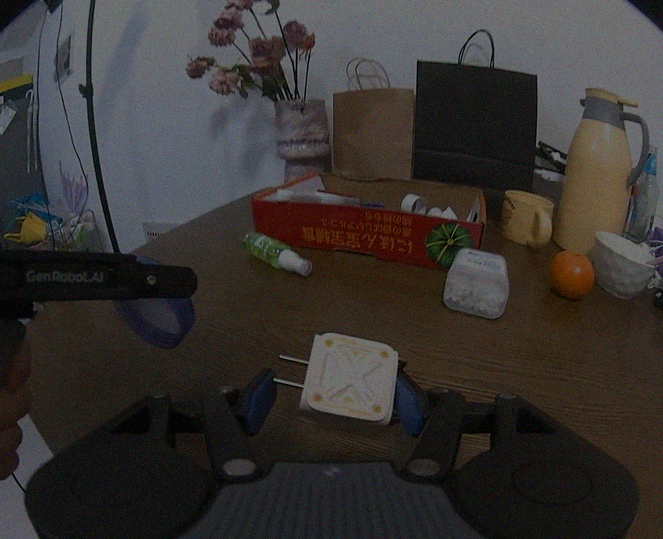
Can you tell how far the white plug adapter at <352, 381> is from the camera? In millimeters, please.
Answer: 114
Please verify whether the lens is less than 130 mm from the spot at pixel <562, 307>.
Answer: no
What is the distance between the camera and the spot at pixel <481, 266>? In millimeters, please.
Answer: 301
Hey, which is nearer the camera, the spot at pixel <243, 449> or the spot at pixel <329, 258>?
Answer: spot at pixel <243, 449>
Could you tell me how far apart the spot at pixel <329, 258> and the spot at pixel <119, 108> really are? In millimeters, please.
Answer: 1362
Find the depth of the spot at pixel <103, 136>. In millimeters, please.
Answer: 1171
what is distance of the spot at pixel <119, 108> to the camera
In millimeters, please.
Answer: 1050
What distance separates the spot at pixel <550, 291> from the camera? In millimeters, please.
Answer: 333
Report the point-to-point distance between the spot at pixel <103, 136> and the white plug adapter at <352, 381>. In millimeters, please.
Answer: 1728
